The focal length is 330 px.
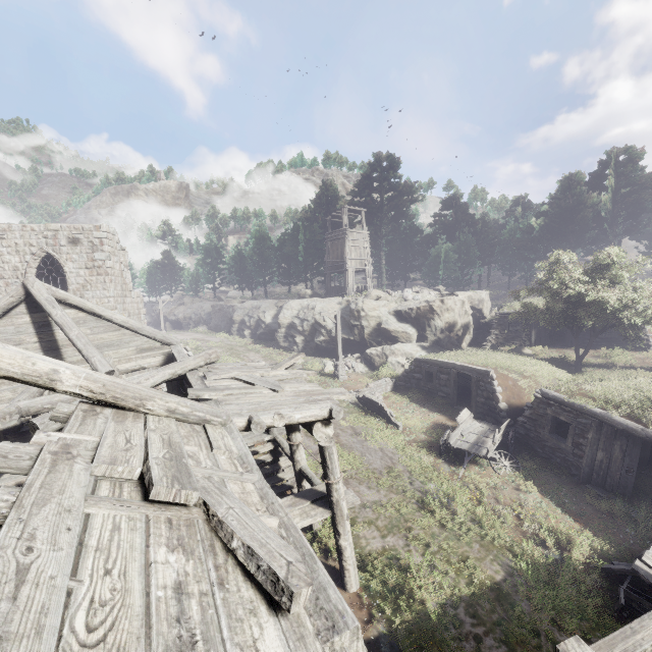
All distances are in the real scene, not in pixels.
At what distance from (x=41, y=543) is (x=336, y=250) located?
108 feet

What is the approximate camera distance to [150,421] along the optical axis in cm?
493

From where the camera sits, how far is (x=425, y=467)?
1298cm

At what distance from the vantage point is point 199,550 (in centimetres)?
274

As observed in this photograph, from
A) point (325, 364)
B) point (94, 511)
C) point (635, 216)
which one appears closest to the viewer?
point (94, 511)

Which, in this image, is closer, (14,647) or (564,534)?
(14,647)

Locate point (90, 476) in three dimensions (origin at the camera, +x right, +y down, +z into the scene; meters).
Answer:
(-2.30, 1.46, 3.17)

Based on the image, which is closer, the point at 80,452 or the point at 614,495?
the point at 80,452

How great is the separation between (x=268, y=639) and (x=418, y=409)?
668 inches

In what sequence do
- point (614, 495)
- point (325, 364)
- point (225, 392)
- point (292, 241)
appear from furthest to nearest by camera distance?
1. point (292, 241)
2. point (325, 364)
3. point (614, 495)
4. point (225, 392)

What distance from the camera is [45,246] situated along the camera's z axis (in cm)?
1780

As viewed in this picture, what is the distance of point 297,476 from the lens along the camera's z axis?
9852 mm

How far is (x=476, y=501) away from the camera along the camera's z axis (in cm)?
1121

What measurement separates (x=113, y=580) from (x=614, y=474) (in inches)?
600

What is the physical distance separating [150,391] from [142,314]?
21.6 metres

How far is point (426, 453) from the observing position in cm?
1394

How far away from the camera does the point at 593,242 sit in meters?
32.2

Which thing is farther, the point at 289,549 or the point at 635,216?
the point at 635,216

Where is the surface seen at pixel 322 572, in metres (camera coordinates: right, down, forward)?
(-0.03, 2.22, 2.95)

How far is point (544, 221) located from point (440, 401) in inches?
975

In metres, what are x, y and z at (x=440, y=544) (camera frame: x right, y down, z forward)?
(3.32, 6.33, 9.44)

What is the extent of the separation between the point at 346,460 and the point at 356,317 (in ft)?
48.2

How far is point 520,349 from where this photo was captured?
77.7 ft
